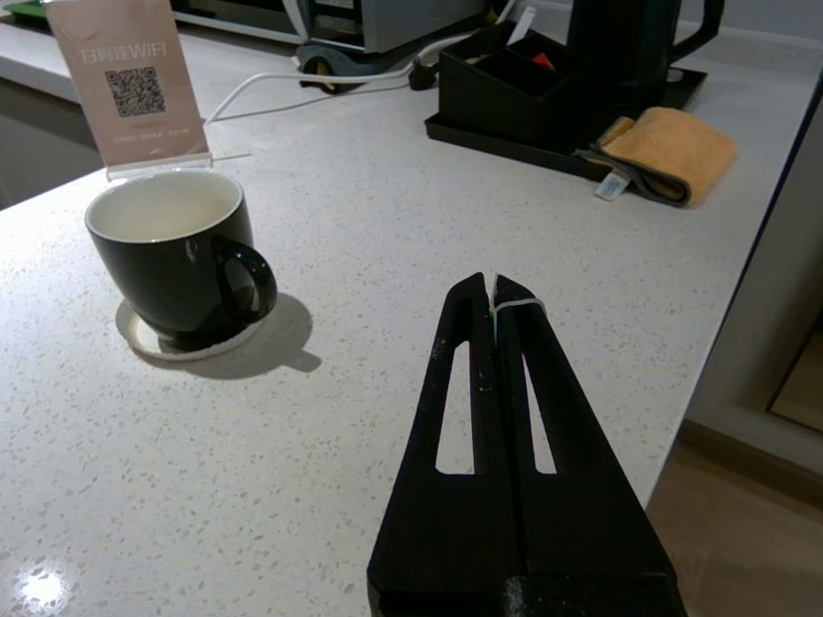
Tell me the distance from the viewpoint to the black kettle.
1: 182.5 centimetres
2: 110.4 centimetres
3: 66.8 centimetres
3: 66.8 centimetres
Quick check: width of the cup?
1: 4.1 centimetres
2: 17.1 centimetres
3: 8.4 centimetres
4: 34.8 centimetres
3: 8.4 centimetres
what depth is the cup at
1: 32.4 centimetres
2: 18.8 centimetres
1: 32.4 centimetres
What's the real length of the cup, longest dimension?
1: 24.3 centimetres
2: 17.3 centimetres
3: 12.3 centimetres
3: 12.3 centimetres
